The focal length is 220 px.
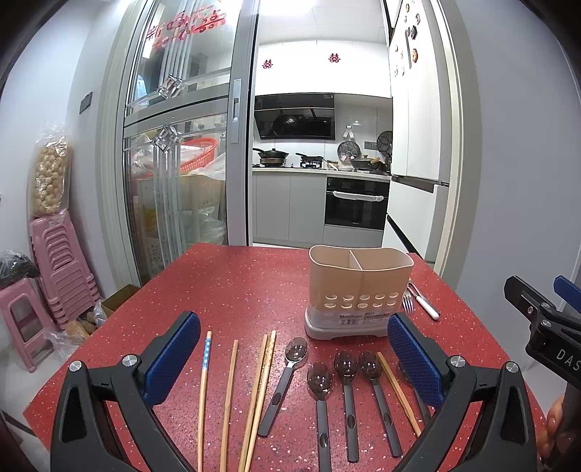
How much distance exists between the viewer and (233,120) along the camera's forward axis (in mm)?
579

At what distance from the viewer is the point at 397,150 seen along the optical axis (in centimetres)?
126.2

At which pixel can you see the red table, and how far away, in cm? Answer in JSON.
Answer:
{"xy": [235, 291], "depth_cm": 49.1}

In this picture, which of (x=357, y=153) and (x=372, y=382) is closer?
(x=372, y=382)

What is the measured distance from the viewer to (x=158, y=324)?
1.160ft

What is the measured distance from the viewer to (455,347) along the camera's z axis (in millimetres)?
291

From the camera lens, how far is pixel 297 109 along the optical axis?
2278 millimetres

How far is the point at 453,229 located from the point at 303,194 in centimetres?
181.4

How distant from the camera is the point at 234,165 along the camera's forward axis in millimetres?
631

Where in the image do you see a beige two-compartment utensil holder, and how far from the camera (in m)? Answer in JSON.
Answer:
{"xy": [360, 291], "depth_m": 0.304}

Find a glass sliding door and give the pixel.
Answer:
[174,145]

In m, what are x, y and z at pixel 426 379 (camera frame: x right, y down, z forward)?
(0.057, 0.056, 0.070)

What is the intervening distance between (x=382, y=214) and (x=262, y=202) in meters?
1.26

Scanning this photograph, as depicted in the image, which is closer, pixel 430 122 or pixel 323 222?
pixel 430 122

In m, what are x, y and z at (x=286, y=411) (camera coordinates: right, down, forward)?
(-0.007, 0.202, 0.221)

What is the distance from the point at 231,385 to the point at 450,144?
864mm

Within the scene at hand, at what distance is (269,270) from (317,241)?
1.81m

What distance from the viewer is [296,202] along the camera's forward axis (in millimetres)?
2282

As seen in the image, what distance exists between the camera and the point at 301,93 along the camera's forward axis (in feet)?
6.85

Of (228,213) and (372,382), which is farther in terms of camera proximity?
(228,213)
